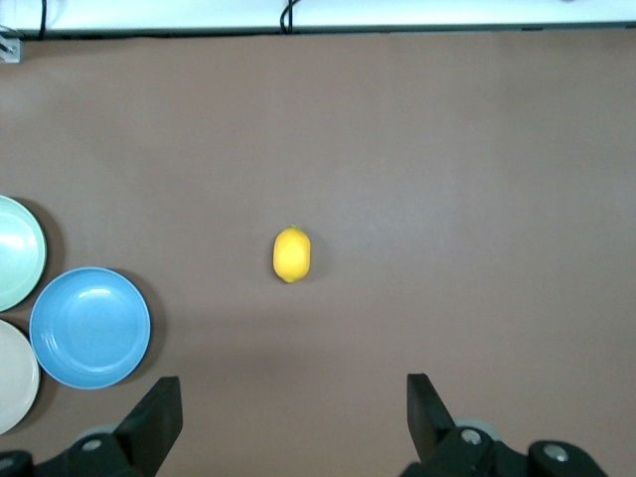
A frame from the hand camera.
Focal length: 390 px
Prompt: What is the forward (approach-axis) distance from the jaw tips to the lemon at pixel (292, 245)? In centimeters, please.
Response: 43 centimeters

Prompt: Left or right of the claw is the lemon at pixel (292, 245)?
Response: Left

